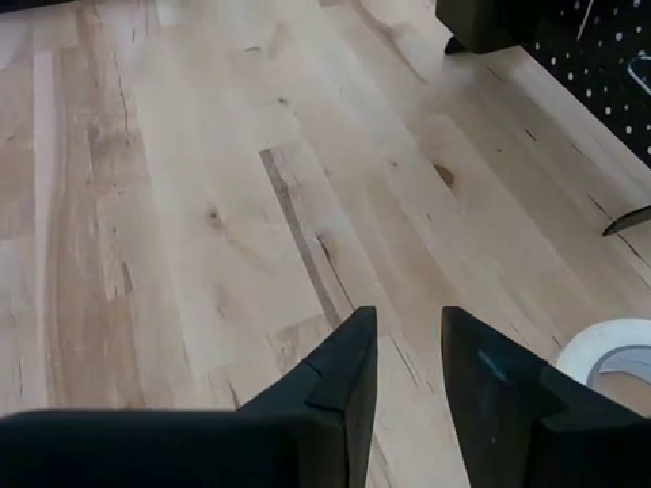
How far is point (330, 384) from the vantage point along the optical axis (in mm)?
65

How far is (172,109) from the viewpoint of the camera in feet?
1.393

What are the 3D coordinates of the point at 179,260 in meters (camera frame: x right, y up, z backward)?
(-0.104, -0.012, -0.326)

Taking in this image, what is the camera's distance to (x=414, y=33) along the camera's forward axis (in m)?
0.482

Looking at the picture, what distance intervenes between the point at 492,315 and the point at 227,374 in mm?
176

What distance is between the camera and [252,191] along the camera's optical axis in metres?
0.360

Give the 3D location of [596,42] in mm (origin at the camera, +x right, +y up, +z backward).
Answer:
(219, 164, -334)

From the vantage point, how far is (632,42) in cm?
30.5

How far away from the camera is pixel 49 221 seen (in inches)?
13.93

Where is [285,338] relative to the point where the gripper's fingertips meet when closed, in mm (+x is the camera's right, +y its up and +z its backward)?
(-46, -42, -179)

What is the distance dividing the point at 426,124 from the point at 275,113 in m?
0.140

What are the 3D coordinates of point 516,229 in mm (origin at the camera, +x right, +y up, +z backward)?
(146, 11, -323)

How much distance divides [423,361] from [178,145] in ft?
0.909

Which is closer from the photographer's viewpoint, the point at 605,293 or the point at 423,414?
the point at 423,414

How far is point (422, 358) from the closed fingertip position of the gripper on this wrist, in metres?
0.177

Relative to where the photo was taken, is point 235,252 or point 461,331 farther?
point 235,252

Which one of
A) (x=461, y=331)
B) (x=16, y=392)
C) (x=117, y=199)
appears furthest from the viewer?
(x=117, y=199)

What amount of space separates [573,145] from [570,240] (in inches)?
4.27

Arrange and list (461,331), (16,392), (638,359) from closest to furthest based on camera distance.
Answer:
(461,331) < (638,359) < (16,392)

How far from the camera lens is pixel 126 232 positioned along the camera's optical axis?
0.343 meters

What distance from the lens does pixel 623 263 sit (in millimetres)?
301

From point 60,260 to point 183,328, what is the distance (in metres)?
0.113

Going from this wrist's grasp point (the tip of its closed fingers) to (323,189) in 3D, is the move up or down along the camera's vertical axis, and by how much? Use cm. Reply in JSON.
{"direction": "up", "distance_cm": 6.3}

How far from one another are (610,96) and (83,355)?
432mm

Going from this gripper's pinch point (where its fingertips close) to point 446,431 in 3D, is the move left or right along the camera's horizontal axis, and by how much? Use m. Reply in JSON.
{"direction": "right", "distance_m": 0.049}

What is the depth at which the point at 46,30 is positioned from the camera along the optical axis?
511 millimetres

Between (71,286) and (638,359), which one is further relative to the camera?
(71,286)
